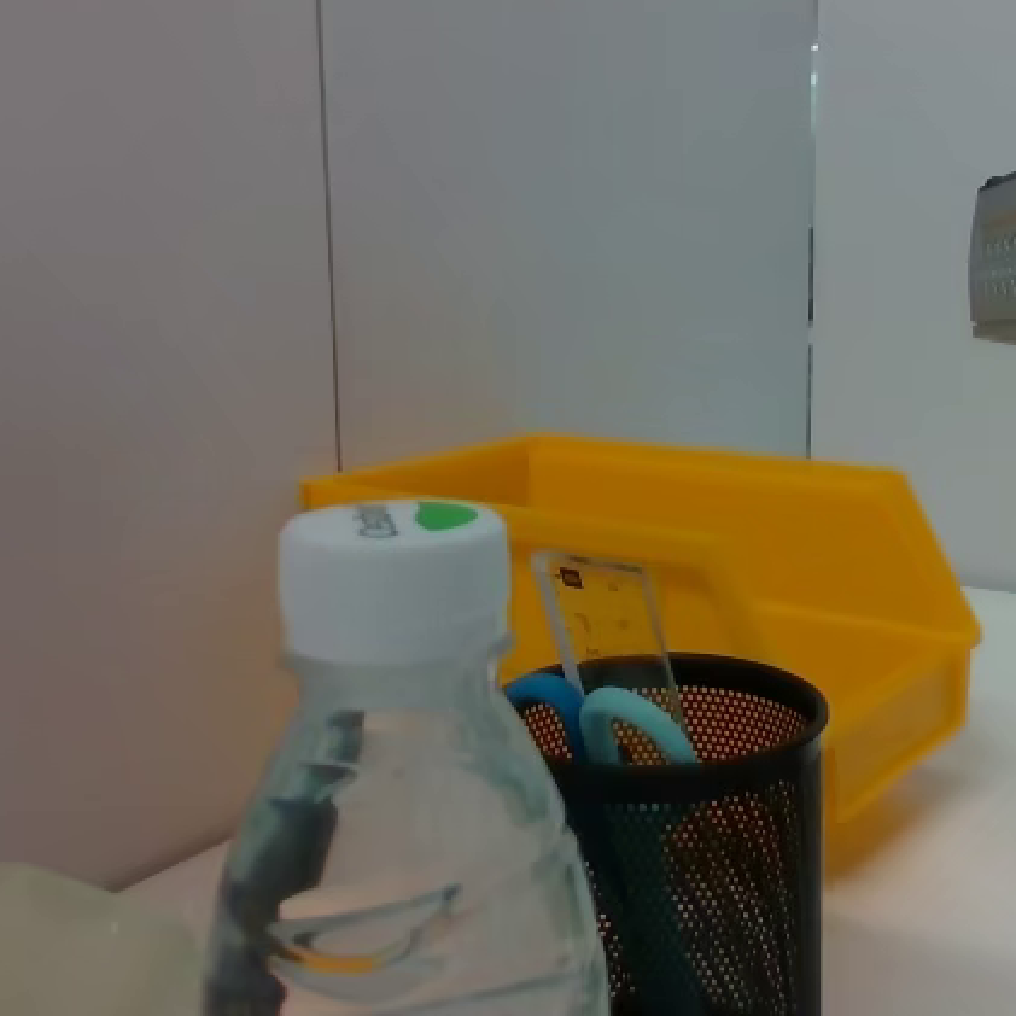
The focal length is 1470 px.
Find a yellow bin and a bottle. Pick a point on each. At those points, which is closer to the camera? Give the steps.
Yellow bin: at (807, 568), depth: about 58.8 cm
Bottle: at (406, 877), depth: about 19.5 cm
Comparison: 19.5 < 58.8
Answer: bottle
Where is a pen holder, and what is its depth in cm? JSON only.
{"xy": [701, 853], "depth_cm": 32.1}
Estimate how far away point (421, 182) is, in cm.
59.3
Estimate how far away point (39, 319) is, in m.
0.45
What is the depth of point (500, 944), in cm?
20.0
